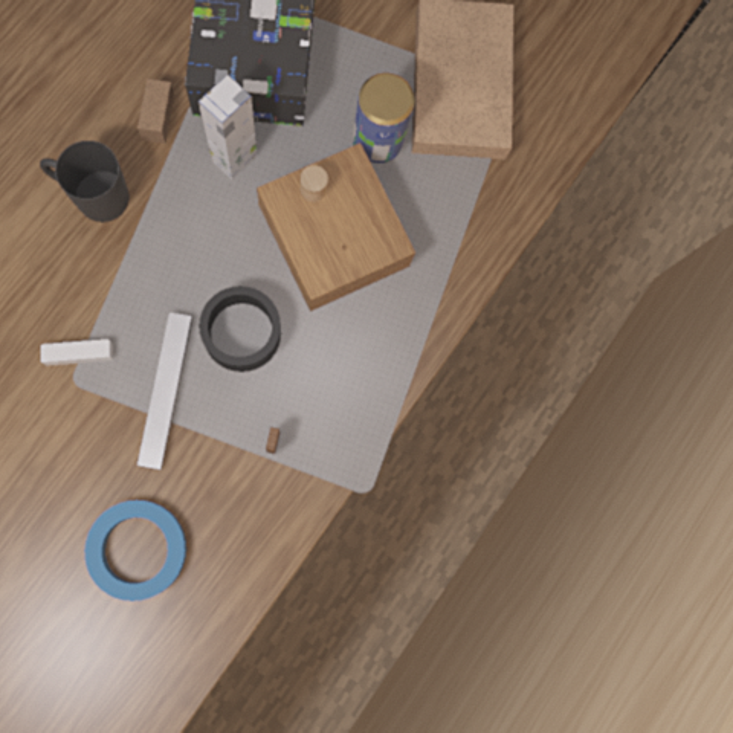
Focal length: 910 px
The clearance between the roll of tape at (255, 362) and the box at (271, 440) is 79 mm.
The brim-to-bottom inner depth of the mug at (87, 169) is 84 mm.
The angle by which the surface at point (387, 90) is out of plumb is 90 deg.
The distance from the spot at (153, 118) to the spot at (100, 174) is 98 mm.
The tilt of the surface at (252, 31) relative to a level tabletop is 0 deg.
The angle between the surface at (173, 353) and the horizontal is 1 deg.
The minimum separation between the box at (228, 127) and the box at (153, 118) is 64 mm.
